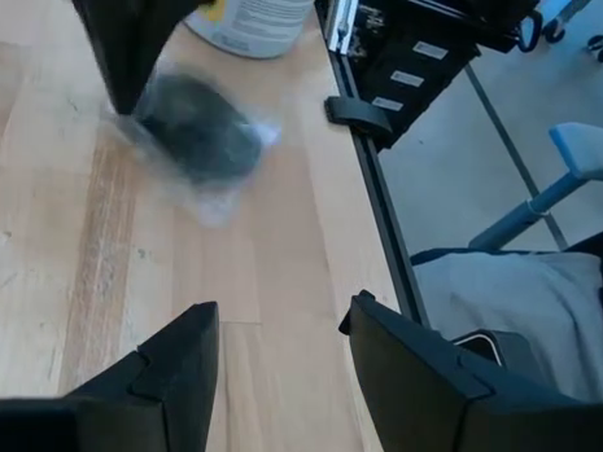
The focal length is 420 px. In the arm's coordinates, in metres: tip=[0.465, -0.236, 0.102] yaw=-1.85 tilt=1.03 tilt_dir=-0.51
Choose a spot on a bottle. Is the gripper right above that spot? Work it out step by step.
Bottle: pixel (253, 27)
Going straight down, the gripper lands at: (186, 406)
Gap right in the image ≈ 0.017 m
Gap up in the image ≈ 0.264 m
Image right, in the arm's axes = (cos(yaw), sin(yaw)) = (cos(-1.85), sin(-1.85)) = (-0.276, -0.961)
Image up, in the arm's axes = (-sin(yaw), cos(yaw)) = (0.961, -0.276)
Move = gap right × image right + gap up × image up = 0.017 × (-0.276, -0.961) + 0.264 × (0.961, -0.276) = (0.249, -0.089) m
New position = tip + move = (0.465, -0.236) + (0.249, -0.089) = (0.714, -0.325) m
Length of the move = √(0.249² + (-0.089)²) = 0.264 m
Lined up (within 0.02 m)? 0.264 ≥ 0.02, so no
